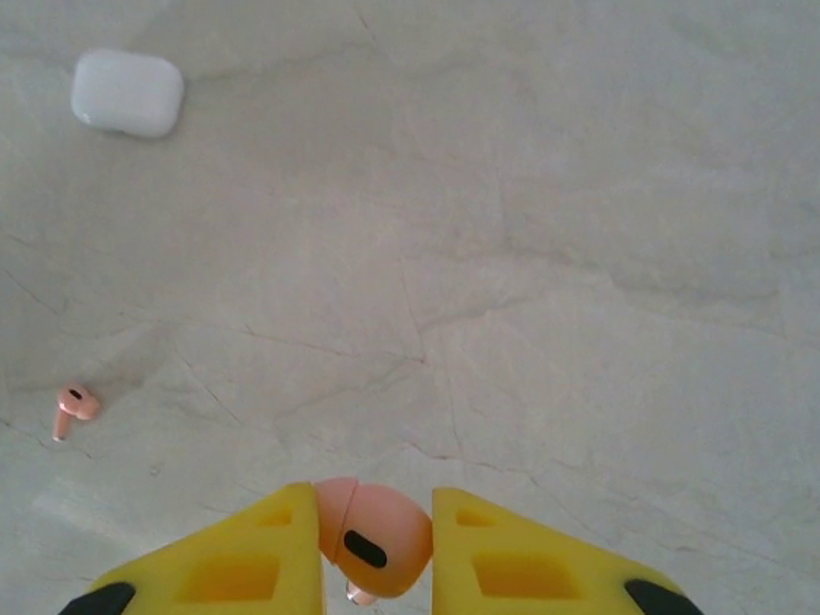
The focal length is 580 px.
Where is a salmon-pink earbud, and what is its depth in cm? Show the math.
Position in the image: (375, 532)
Opposite edges: (371, 484), (380, 596)
Size in the image = sqrt((380 - 371)^2 + (596 - 484)^2) = 112 px
True size ≈ 1.6 cm
Depth = focal length * true size / size in the image = 580 * 1.6 / 112 = 8.3 cm
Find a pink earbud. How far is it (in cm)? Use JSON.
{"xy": [76, 404], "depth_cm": 31.0}
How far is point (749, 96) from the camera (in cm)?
32.8
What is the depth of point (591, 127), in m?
0.33
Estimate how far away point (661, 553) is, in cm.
30.9
